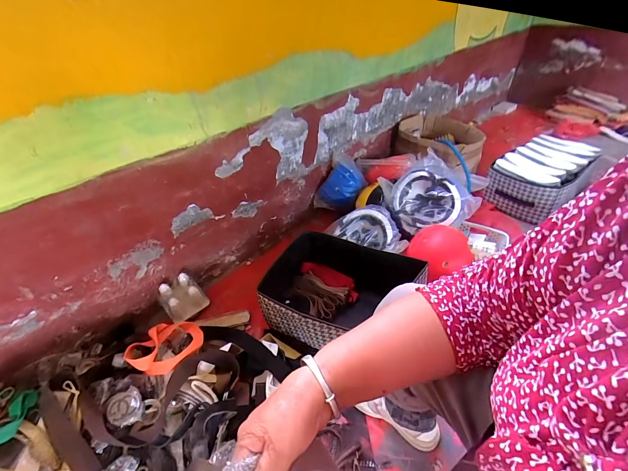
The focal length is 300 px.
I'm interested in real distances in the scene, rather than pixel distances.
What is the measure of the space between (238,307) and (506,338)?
856 millimetres

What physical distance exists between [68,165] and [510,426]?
0.899m

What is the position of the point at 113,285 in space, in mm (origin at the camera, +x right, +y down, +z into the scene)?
(-576, 143, 851)

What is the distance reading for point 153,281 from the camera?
0.933 metres

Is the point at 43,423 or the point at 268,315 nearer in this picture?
the point at 43,423

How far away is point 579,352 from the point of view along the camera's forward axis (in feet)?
0.628

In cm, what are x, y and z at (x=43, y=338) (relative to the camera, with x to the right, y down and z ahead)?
(-72.0, 27.3, 78.6)

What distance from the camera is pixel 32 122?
59.3cm

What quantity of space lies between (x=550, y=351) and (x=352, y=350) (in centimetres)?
15.7

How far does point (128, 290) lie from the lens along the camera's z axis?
890 millimetres

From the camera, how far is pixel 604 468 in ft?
0.517

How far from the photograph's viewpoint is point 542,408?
213mm

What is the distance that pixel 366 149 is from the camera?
56.24 inches

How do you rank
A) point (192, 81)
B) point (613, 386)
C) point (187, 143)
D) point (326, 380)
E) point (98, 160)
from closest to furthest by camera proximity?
point (613, 386)
point (326, 380)
point (98, 160)
point (187, 143)
point (192, 81)

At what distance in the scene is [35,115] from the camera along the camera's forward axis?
1.940ft

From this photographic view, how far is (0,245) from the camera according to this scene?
0.640 m

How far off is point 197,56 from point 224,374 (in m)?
0.992

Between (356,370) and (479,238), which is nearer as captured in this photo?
(356,370)

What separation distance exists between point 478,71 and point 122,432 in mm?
2245

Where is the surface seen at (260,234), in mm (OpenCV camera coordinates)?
(-214, -6, 1179)

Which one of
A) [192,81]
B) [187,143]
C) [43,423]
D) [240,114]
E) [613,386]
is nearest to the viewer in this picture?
[613,386]

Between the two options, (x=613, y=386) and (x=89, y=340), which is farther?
(x=89, y=340)

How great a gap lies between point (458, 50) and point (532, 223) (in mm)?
939
